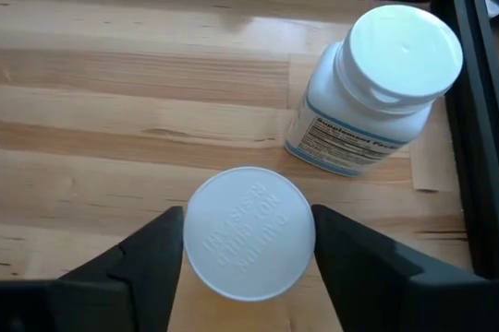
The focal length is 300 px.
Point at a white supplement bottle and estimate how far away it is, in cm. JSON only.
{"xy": [379, 88], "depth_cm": 9.9}
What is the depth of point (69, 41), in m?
0.206
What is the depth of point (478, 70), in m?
0.175
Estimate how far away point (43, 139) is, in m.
0.182
